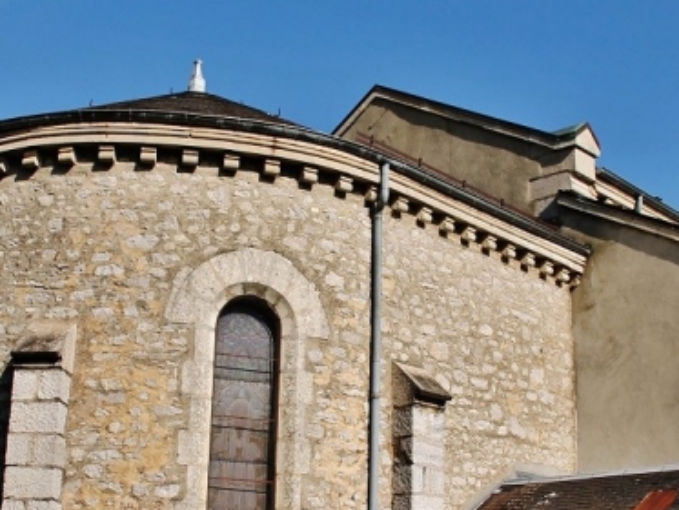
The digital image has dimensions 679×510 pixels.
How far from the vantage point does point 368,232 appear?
11820 mm

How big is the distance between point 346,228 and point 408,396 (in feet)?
6.53

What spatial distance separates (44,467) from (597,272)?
8086mm

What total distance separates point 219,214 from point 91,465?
2.92 m

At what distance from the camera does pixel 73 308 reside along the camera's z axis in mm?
10633

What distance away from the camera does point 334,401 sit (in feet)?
36.1

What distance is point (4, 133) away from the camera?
11.2 m

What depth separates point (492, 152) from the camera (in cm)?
1608

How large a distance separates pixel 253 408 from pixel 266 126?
2.99m

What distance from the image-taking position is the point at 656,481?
1087cm

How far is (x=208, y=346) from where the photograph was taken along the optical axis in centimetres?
1066

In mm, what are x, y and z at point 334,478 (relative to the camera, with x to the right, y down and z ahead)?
(-57, 2329, 10739)

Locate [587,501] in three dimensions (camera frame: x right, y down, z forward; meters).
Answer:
(2.68, 2.67, 11.12)

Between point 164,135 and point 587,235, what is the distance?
21.5 ft

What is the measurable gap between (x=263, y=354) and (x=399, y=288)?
1855 millimetres

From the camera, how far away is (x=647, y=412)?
1353 centimetres

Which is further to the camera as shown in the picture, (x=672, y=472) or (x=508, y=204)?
(x=508, y=204)

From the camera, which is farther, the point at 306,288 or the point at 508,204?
the point at 508,204

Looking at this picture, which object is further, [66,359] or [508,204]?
[508,204]

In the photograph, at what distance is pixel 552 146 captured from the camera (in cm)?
1537

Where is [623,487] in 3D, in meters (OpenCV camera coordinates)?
(3.06, 2.50, 11.07)
